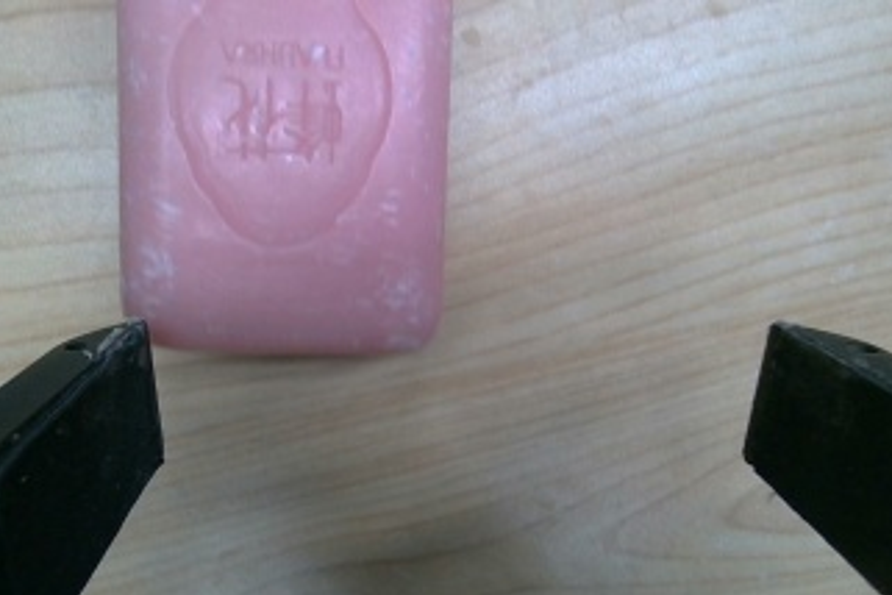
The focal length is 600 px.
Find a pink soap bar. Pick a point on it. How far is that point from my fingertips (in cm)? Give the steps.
Where the fingertips would meet: at (443, 368), depth ≈ 11.2 cm
Pink soap bar: at (284, 93), depth ≈ 8.8 cm
Ahead = object depth − fingertip depth = 8.8 − 11.2 = -2.4 cm
Right of the fingertips ≈ -2.6 cm
Down from the fingertips ≈ -4.2 cm
Straight-line distance = √(ahead² + right² + down²) = √((-2.4)² + (-2.6)² + (-4.2)²) = 5.5 cm
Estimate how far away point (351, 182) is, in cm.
9.0
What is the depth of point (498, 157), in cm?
12.2
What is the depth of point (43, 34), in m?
0.114
